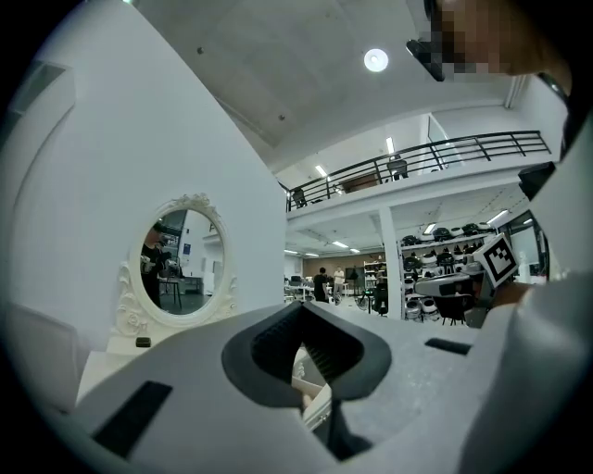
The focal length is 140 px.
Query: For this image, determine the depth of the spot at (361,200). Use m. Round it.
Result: 2.72 m
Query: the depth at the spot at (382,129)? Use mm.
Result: 3252 mm
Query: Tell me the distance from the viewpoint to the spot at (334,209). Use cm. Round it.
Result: 309 cm
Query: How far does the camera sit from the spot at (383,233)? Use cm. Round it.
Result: 239 cm
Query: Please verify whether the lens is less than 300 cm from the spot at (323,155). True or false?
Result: false
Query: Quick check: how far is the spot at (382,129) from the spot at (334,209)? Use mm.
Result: 3148 mm
